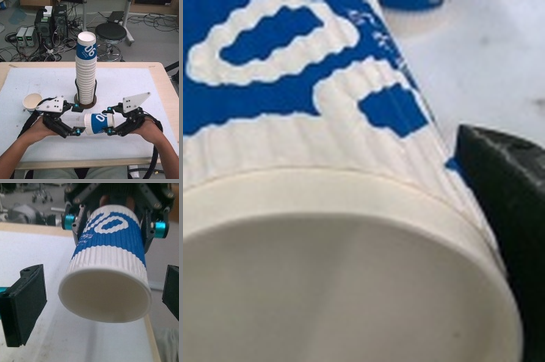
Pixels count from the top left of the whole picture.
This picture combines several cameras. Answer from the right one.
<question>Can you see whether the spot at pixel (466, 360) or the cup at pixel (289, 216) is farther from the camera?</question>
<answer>the spot at pixel (466, 360)</answer>
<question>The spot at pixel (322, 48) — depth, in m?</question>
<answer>0.087 meters</answer>
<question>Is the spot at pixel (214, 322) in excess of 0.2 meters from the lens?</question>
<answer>no</answer>
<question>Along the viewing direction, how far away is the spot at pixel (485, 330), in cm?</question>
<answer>8.1 centimeters</answer>
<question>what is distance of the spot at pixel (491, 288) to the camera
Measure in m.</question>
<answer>0.077 meters</answer>
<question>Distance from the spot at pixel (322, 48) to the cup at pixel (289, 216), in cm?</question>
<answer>3.3 centimeters</answer>
